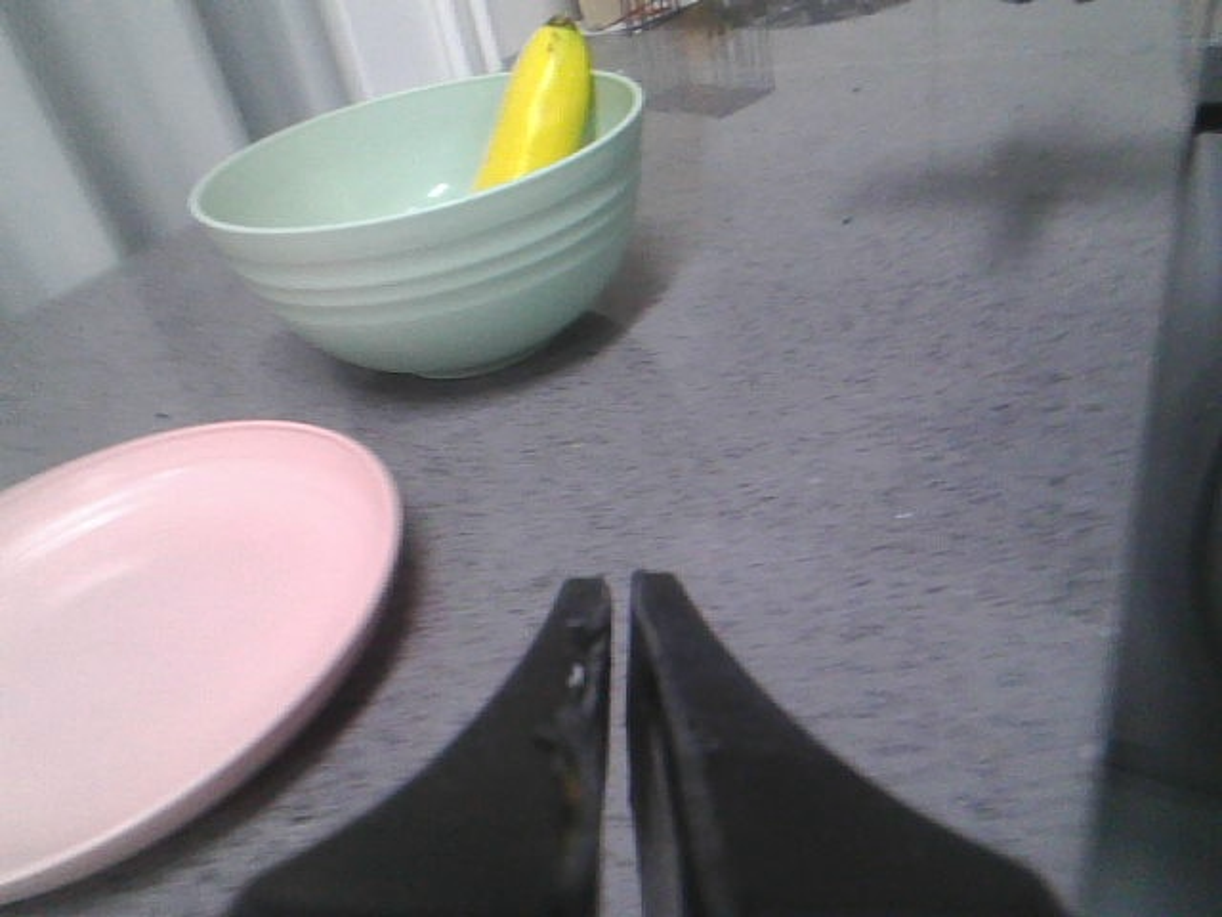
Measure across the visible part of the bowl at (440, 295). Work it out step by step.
Actual size ≈ 15.7 cm
Edges: (238, 274), (634, 192)
Size in pixels = √((634 - 238)² + (274 - 192)²) = 404 px
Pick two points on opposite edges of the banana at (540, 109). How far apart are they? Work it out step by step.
Actual size ≈ 4.0 cm
Edges: (505, 98), (584, 124)
Size in pixels = √((584 - 505)² + (124 - 98)²) = 83 px
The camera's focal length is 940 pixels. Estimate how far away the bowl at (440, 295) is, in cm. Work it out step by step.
Depth = focal length · actual size / size in pixels = 940 · 15.7 / 404 = 36.5 cm
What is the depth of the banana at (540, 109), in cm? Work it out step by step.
Depth = focal length · actual size / size in pixels = 940 · 4.0 / 83 = 45.3 cm
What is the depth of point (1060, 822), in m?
0.21
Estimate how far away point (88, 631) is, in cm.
31.6
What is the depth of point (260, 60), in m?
0.75
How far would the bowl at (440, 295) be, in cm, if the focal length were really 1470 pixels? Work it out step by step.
Depth = focal length · actual size / size in pixels = 1470 · 15.7 / 404 = 57.1 cm
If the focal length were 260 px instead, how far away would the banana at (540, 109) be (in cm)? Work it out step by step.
Depth = focal length · actual size / size in pixels = 260 · 4.0 / 83 = 12.5 cm
